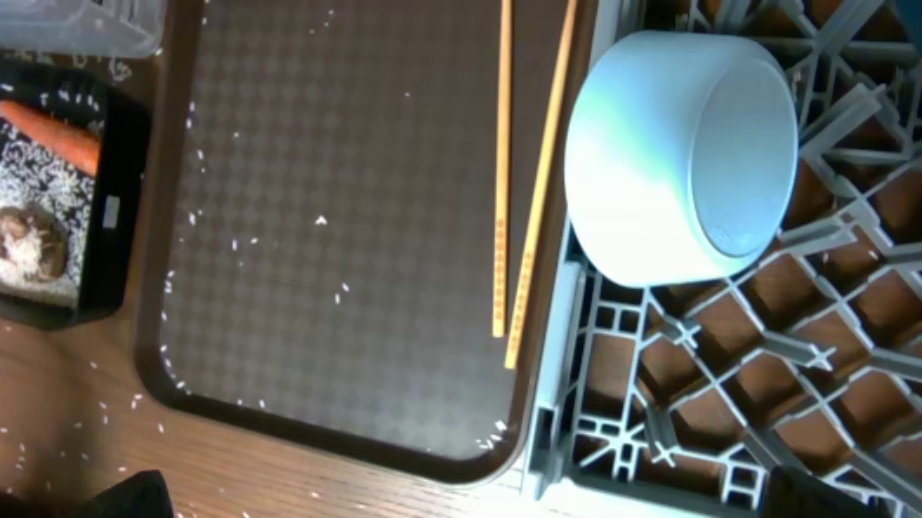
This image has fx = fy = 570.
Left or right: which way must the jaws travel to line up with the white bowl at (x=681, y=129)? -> right
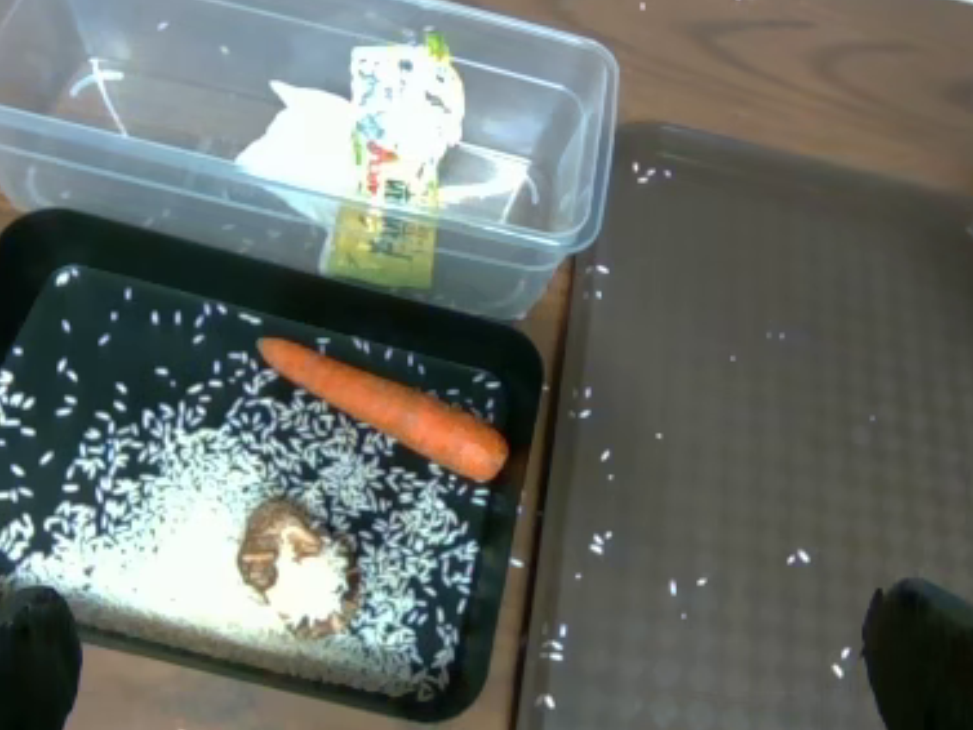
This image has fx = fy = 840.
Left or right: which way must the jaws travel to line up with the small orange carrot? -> left
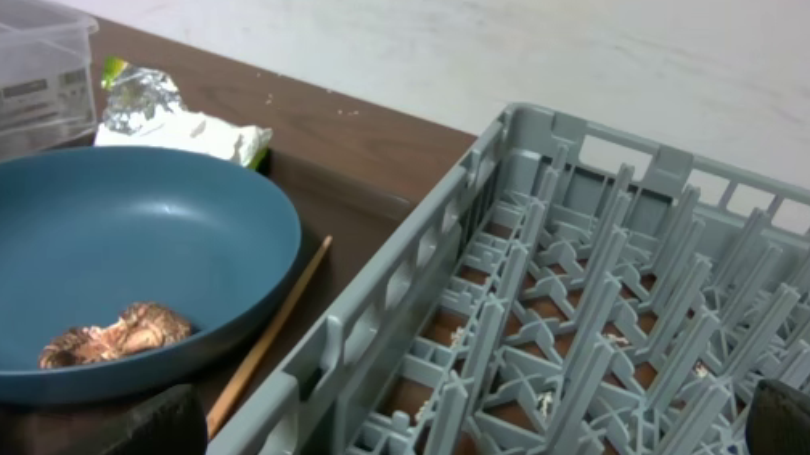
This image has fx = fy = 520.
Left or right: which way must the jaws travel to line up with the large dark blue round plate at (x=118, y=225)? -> left
